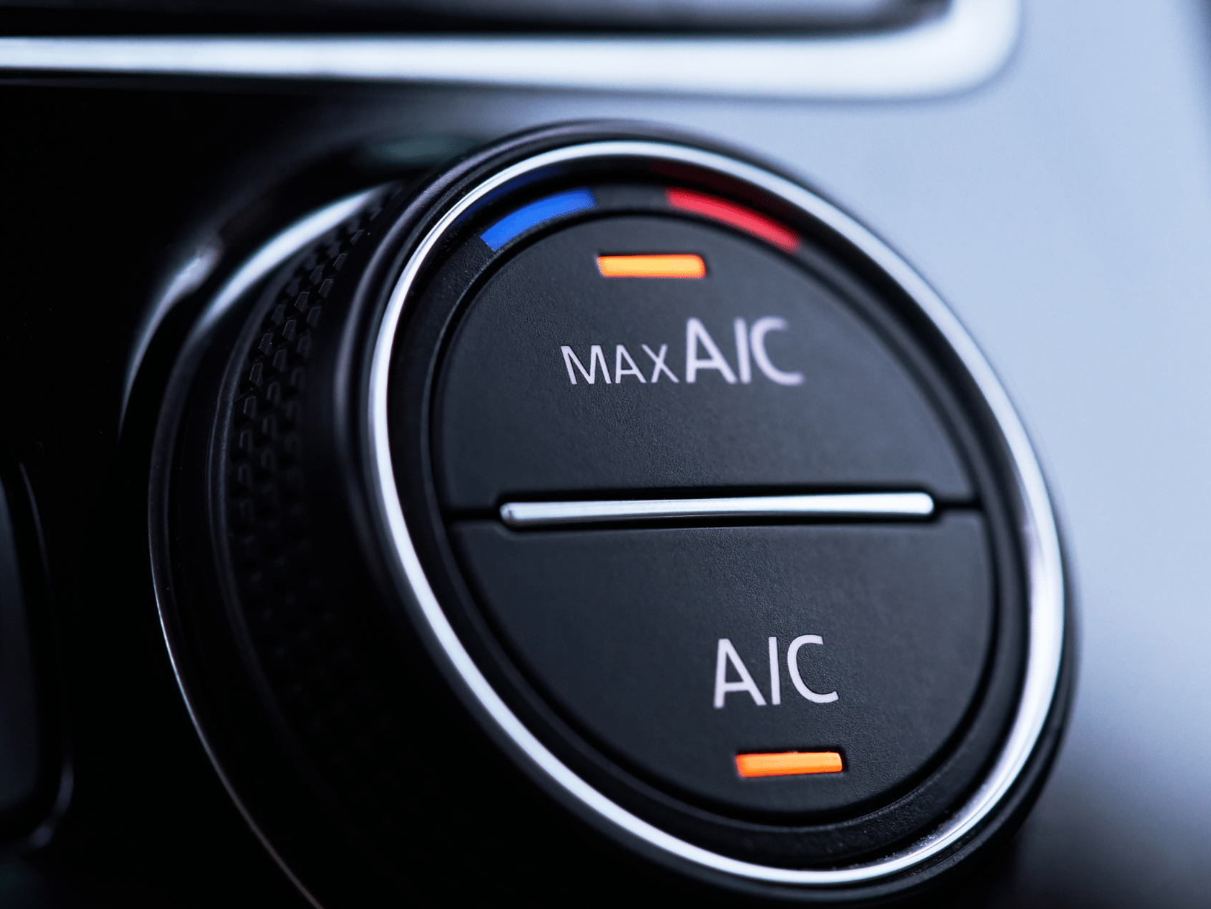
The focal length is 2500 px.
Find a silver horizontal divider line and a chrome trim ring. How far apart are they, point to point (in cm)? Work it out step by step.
Silver horizontal divider line: at (717, 507), depth ≈ 13.3 cm
Chrome trim ring: at (560, 771), depth ≈ 12.2 cm
Gap in the image plane ≈ 1.6 cm
Depth gap = 13.3 - 12.2 = 1.1 cm
Distance = sqrt(gap in the image plane^2 + depth gap^2) = sqrt(1.6^2 + 1.1^2) = 1.9 cm
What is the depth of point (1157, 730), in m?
0.155
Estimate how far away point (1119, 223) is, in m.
0.165
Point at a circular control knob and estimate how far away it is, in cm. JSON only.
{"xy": [615, 598], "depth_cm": 12.8}
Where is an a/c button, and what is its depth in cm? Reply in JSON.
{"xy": [750, 649], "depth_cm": 12.9}
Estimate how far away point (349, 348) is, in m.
0.125
